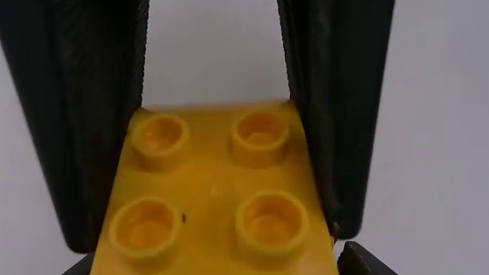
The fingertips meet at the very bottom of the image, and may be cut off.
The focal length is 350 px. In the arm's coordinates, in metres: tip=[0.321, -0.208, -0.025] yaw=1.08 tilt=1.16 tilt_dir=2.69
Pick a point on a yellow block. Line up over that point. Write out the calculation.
Yellow block: at (214, 256)
Where the gripper would land: (225, 263)
Gap right in the image ≈ 0.003 m
Gap up in the image ≈ -0.016 m
Image right, in the arm's axes = (cos(yaw), sin(yaw)) = (cos(1.08), sin(1.08)) = (0.471, 0.882)
Image up, in the arm's axes = (-sin(yaw), cos(yaw)) = (-0.882, 0.471)
Move = gap right × image right + gap up × image up = 0.003 × (0.471, 0.882) + (-0.016) × (-0.882, 0.471) = (0.016, -0.005) m
Goal = tip + move = (0.321, -0.208) + (0.016, -0.005) = (0.337, -0.213) m
Length of the move = √(0.016² + (-0.005)²) = 0.017 m
Already lined up (within 0.02 m)? 0.017 < 0.02, so yes
